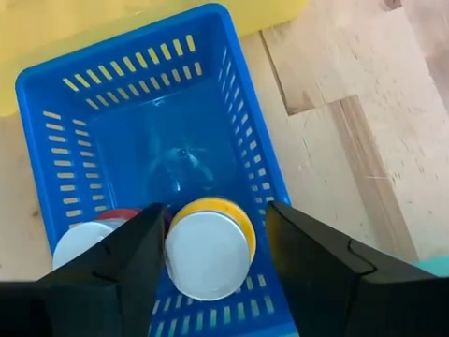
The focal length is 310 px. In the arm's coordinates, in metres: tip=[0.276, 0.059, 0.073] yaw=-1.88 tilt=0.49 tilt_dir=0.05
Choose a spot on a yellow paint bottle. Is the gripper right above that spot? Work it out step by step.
Yellow paint bottle: at (209, 253)
Spot straight below the gripper: (222, 217)
Offset right in the picture ≈ -0.003 m
Offset up in the picture ≈ -0.010 m
Picture right, in the arm's axes = (cos(yaw), sin(yaw)) = (cos(-1.88), sin(-1.88)) = (-0.304, -0.953)
Picture up, in the arm's axes = (-sin(yaw), cos(yaw)) = (0.953, -0.304)
Move = offset right × picture right + offset up × picture up = -0.003 × (-0.304, -0.953) + (-0.010) × (0.953, -0.304) = (-0.009, 0.006) m
Goal = tip + move = (0.276, 0.059) + (-0.009, 0.006) = (0.267, 0.065) m
Length of the move = √((-0.009)² + 0.006²) = 0.011 m
Lined up (within 0.02 m)? 0.011 < 0.02, so yes
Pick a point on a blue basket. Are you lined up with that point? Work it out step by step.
Blue basket: at (83, 104)
Spot straight below the gripper: (222, 217)
Offset right in the picture ≈ -0.092 m
Offset up in the picture ≈ 0.064 m
Picture right, in the arm's axes = (cos(yaw), sin(yaw)) = (cos(-1.88), sin(-1.88)) = (-0.304, -0.953)
Picture up, in the arm's axes = (-sin(yaw), cos(yaw)) = (0.953, -0.304)
Move = offset right × picture right + offset up × picture up = -0.092 × (-0.304, -0.953) + 0.064 × (0.953, -0.304) = (0.089, 0.068) m
Goal = tip + move = (0.276, 0.059) + (0.089, 0.068) = (0.365, 0.127) m
Length of the move = √(0.089² + 0.068²) = 0.112 m
Lined up (within 0.02 m)? 0.112 ≥ 0.02, so no
